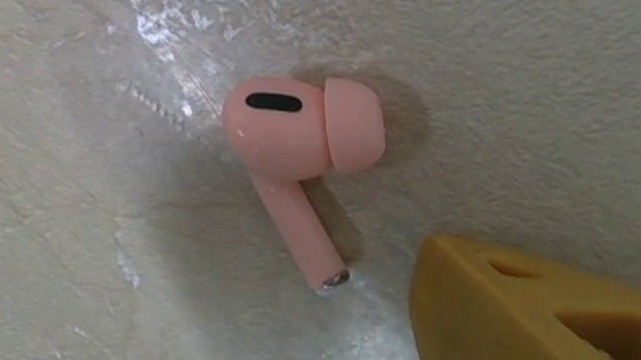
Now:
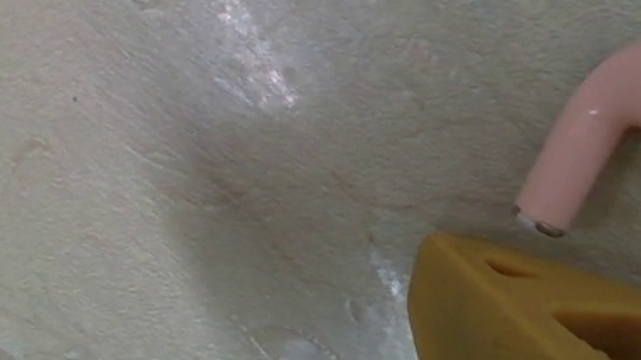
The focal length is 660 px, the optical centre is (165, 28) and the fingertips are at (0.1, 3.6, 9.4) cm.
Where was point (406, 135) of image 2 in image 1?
[133, 157]
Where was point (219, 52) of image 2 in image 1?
[6, 100]
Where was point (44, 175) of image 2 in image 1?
out of view
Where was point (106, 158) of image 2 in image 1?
out of view
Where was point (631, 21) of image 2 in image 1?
[261, 58]
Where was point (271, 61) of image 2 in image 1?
[41, 105]
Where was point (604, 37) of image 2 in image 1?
[247, 72]
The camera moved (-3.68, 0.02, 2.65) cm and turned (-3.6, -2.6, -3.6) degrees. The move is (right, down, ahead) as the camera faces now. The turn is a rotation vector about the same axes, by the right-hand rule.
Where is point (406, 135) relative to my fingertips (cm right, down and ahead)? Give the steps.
Match in image 1: (133, 157)
Lens distortion: small
With the camera's turn undone = (133, 157) rotated by (3.6, 2.6, 3.6) degrees = (156, 113)
Shift in x = 156 - 406 = -250 px
Pixels from centre = 156 - 165 = -9 px
Depth = (focal length × move right - pixels from centre × move ahead) / shift = (660 × (-3.68) - (-9) × 2.65) / (-250) = (-2428.8 - (-23.85)) / (-250) = -2404.95 / (-250) = 9.6 cm
Right of the camera = (x - centre x) × depth / focal length = (406 - 165) × 9.6 / 660 = 3.5 cm
Down from the camera = (y - centre y) × depth / focal length = (135 - 28) × 9.6 / 660 = 1.6 cm
Offset = (right, down, depth) - fingertips = (3.5, 1.6, 9.6) - (0.1, 3.6, 9.4) = (3.4, -2.0, 0.2) cm
If I closed now, would that point be between the fingertips? maybe
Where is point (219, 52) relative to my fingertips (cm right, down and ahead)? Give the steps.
Match in image 1: (6, 100)
Lens distortion: small
With the camera's turn undone = (6, 100) rotated by (3.6, 2.6, 3.6) degrees = (35, 49)
Shift in x = 35 - 219 = -184 px
Pixels from centre = 35 - 165 = -130 px
Depth = (focal length × move right - pixels from centre × move ahead) / shift = (660 × (-3.68) - (-130) × 2.65) / (-184) = (-2428.8 - (-344.5)) / (-184) = -2084.3 / (-184) = 11.3 cm
Right of the camera = (x - centre x) × depth / focal length = (219 - 165) × 11.3 / 660 = 0.9 cm
Down from the camera = (y - centre y) × depth / focal length = (52 - 28) × 11.3 / 660 = 0.4 cm
Offset = (right, down, depth) - fingertips = (0.9, 0.4, 11.3) - (0.1, 3.6, 9.4) = (0.8, -3.2, 1.9) cm
If I closed now, would that point be between the fingertips? no
